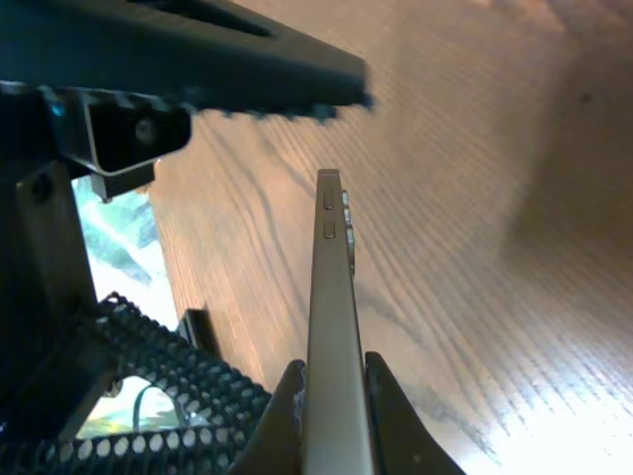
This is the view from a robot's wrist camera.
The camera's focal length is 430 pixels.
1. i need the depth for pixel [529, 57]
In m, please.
0.237 m.
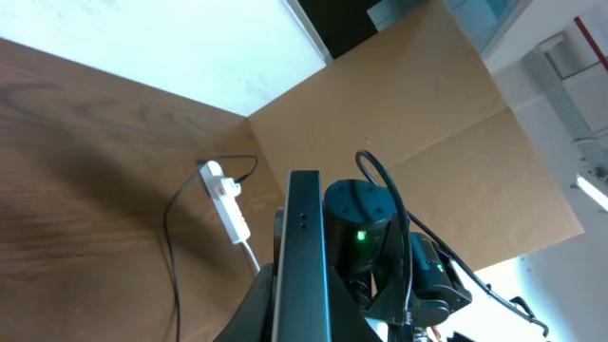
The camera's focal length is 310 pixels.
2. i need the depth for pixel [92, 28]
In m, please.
0.499 m.
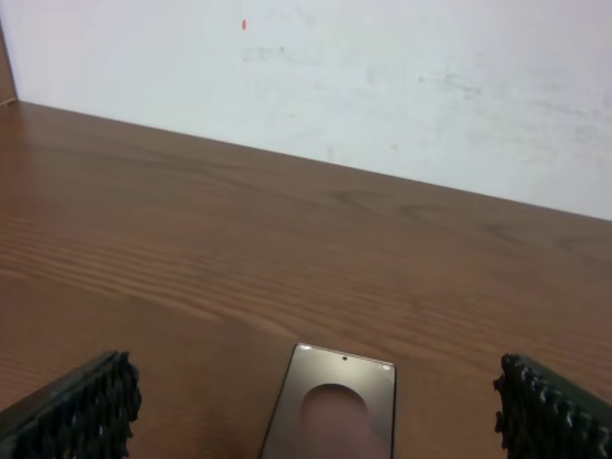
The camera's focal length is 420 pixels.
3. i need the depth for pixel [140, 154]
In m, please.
0.559 m.
